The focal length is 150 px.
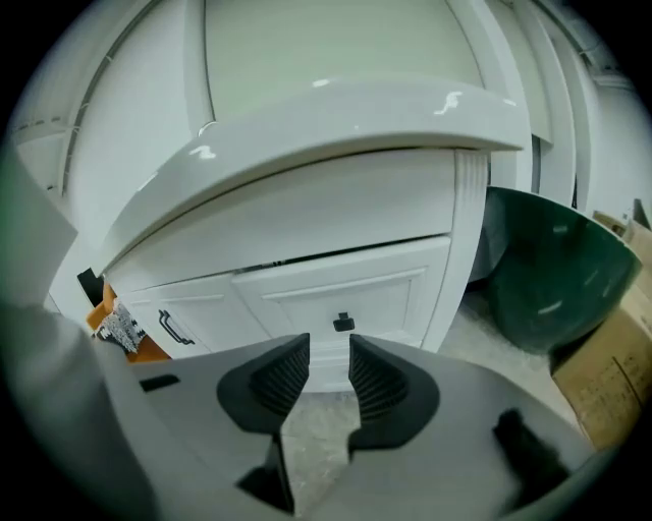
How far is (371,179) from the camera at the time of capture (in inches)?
5.15

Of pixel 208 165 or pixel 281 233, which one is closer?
pixel 208 165

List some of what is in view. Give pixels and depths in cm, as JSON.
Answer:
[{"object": "white drawer", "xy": [346, 296], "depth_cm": 19.9}, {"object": "small black knob", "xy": [344, 324], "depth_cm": 21.5}]

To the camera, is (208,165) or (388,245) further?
(388,245)

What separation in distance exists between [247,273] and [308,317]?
110 mm

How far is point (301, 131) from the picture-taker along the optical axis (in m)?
0.085

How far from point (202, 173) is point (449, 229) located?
25.4 centimetres

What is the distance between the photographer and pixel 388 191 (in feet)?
0.444

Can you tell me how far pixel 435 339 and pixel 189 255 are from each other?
464 mm

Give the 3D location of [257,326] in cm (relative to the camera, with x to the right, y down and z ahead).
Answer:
(-12.5, 11.7, 24.5)

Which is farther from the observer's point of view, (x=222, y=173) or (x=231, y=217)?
(x=231, y=217)

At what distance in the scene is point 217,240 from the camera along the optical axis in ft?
0.546

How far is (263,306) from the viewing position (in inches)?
8.49

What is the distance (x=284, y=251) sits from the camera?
172 millimetres

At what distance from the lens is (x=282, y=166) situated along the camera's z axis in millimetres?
118

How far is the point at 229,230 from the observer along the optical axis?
0.160 meters

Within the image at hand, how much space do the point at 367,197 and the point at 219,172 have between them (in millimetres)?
131

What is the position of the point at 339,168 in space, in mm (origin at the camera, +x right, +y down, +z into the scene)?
(10, -83, 127)
